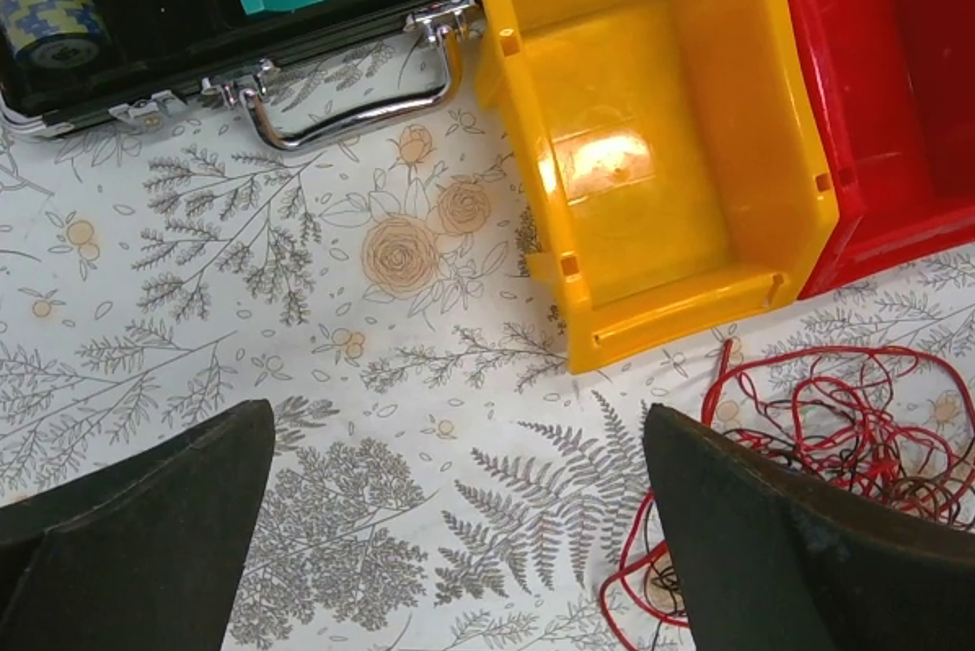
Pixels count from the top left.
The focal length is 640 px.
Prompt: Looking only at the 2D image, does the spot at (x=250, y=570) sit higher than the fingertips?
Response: no

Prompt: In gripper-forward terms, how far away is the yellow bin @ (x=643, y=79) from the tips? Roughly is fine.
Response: approximately 23cm

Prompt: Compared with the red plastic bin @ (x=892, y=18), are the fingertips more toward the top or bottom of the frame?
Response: bottom

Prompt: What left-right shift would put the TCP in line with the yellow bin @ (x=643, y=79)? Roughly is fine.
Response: 9cm right

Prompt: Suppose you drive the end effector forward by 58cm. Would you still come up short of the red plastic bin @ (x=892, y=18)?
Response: no

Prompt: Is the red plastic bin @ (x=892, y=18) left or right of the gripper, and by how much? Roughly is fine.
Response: 23cm right

